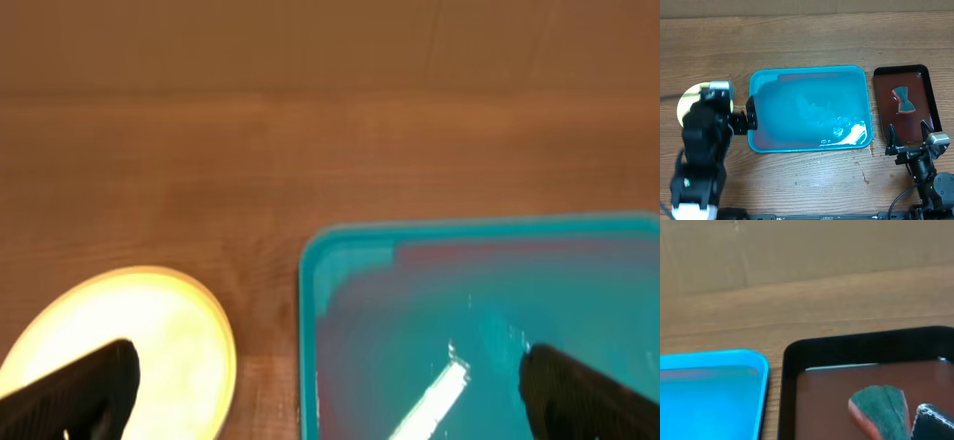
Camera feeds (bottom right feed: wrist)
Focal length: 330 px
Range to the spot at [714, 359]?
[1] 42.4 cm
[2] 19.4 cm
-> [1] 42.4 cm
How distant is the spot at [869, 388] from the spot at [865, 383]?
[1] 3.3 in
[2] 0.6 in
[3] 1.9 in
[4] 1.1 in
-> [3] 1.9 in
